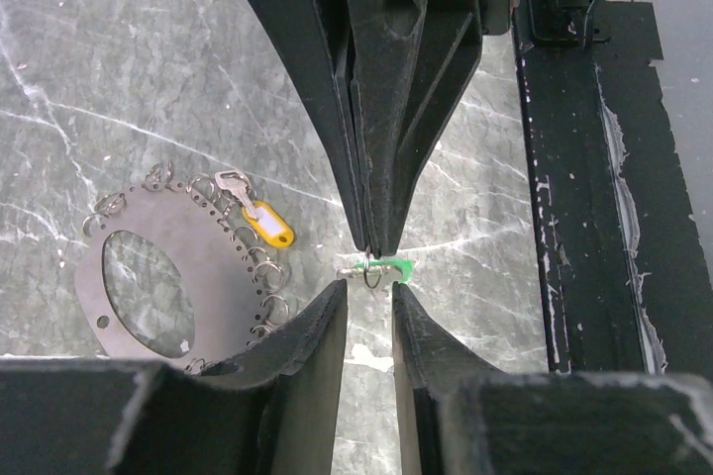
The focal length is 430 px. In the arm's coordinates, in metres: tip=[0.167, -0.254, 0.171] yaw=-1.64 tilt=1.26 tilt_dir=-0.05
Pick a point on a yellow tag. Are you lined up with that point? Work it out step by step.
Yellow tag: at (268, 225)
Going straight down, the gripper lands at: (387, 347)
Error right in the picture ≈ -0.090 m
Error up in the picture ≈ 0.088 m
Picture right, in the arm's axes = (cos(yaw), sin(yaw)) = (cos(-1.64), sin(-1.64)) = (-0.069, -0.998)
Picture up, in the arm's axes = (-sin(yaw), cos(yaw)) = (0.998, -0.069)
Move = error right × picture right + error up × picture up = -0.090 × (-0.069, -0.998) + 0.088 × (0.998, -0.069) = (0.094, 0.084) m
Goal = tip + move = (0.167, -0.254) + (0.094, 0.084) = (0.261, -0.170) m
Distance to move = √(0.094² + 0.084²) = 0.126 m
Lined up (within 0.02 m)? 0.126 ≥ 0.02, so no
